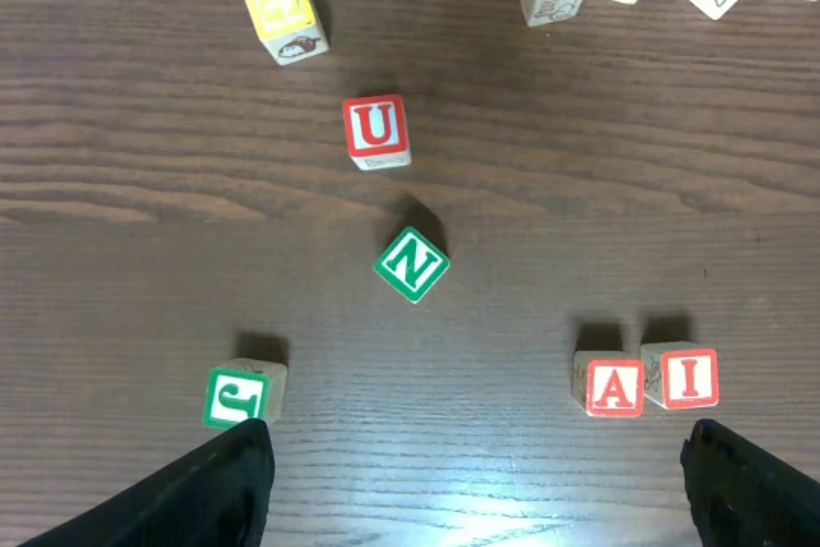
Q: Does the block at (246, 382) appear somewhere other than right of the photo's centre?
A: yes
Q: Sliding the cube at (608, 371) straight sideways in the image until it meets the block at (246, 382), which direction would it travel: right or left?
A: left
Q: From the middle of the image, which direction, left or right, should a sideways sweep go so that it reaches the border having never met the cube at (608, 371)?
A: left
